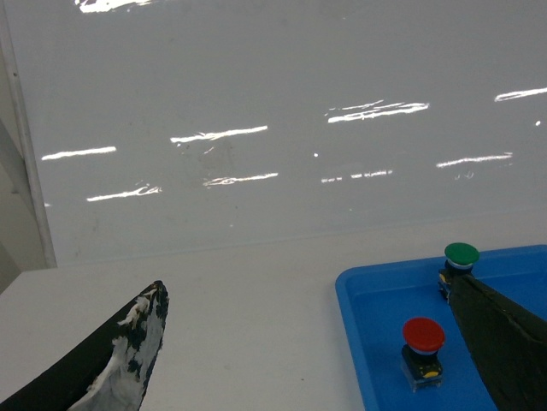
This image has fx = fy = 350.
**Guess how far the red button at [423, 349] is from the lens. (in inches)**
12 in

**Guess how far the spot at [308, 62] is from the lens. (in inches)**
23 in

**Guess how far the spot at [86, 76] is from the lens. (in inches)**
24 in

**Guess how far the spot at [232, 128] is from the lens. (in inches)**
24 in

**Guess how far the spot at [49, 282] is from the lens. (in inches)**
24 in

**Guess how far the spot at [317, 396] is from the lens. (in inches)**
14 in

